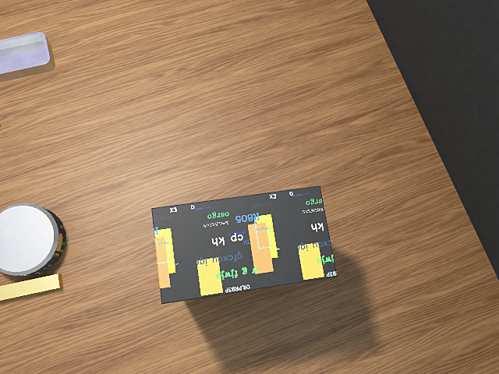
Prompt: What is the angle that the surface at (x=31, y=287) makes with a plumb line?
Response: ~90°

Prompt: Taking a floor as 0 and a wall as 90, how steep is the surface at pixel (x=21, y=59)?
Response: ~0°

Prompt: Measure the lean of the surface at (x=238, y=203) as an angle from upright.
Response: ~90°

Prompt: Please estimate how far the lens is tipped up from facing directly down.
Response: ~13°

